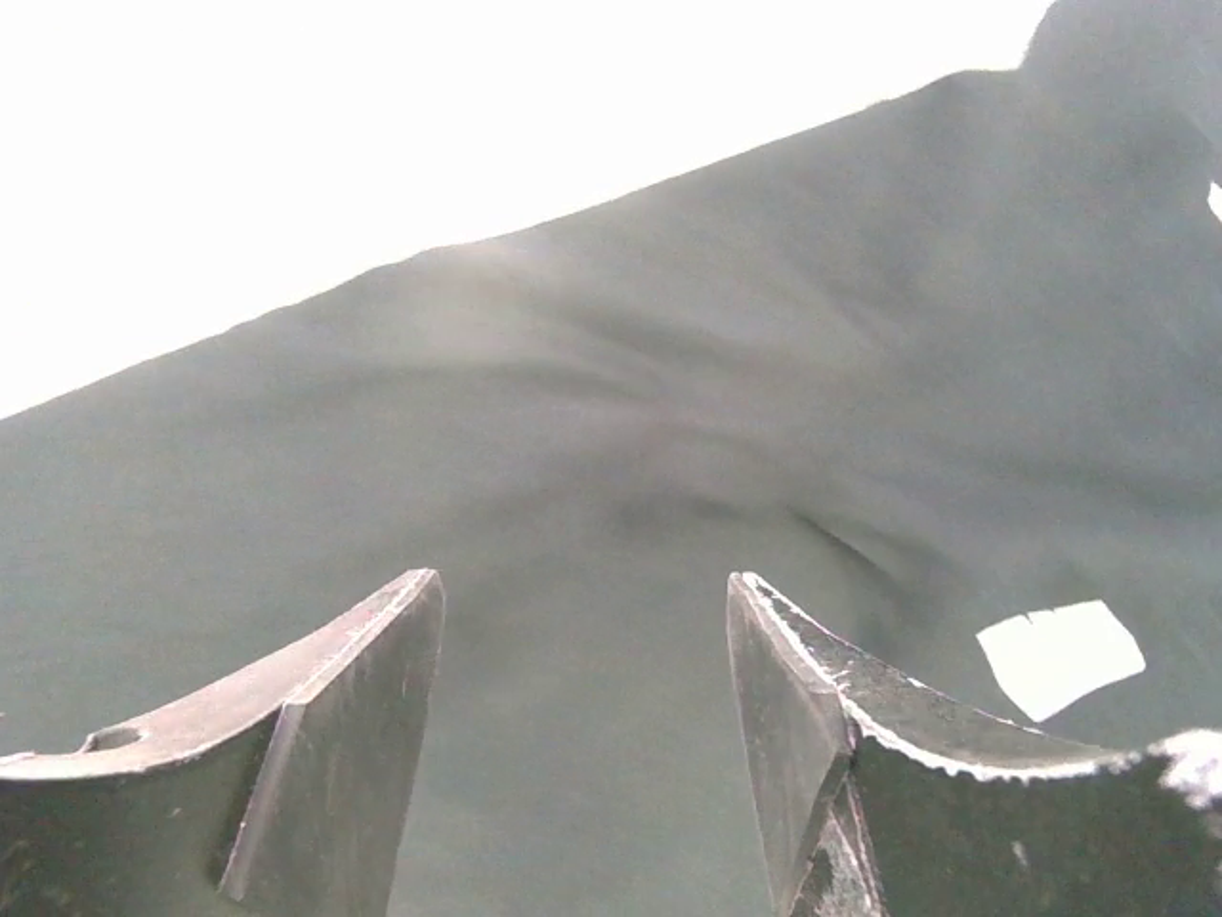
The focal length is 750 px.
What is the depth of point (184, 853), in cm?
6.0
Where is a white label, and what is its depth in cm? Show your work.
Position in the image: (1051, 658)
Edge pixels: (998, 683), (1119, 621)
Size in pixels = √((1119 − 998)² + (683 − 621)²) = 136 px
Actual size ≈ 5.0 cm
Depth = focal length × actual size / size in pixels = 750 × 5.0 / 136 = 27.6 cm
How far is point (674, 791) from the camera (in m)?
0.26
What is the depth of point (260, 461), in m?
0.25
